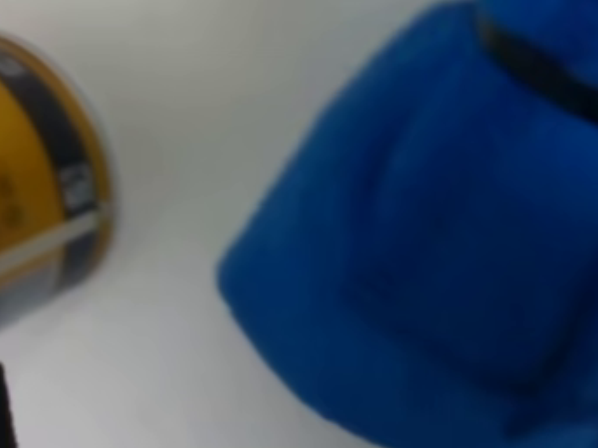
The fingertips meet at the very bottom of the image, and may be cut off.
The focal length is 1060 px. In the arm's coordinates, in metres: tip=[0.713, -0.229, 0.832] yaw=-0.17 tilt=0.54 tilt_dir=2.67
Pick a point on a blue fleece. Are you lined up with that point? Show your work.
Blue fleece: at (492, 283)
Where the gripper would land: (553, 332)
Error right in the image ≈ -0.008 m
Error up in the image ≈ 0.008 m
Image right, in the arm's axes = (cos(yaw), sin(yaw)) = (cos(-0.17), sin(-0.17)) = (0.986, -0.169)
Image up, in the arm's axes = (-sin(yaw), cos(yaw)) = (0.169, 0.986)
Move = error right × image right + error up × image up = -0.008 × (0.986, -0.169) + 0.008 × (0.169, 0.986) = (-0.007, 0.009) m
Target = tip + move = (0.713, -0.229) + (-0.007, 0.009) = (0.706, -0.220) m
Length of the move = √((-0.007)² + 0.009²) = 0.011 m
Lined up (within 0.02 m)? 0.011 < 0.02, so yes
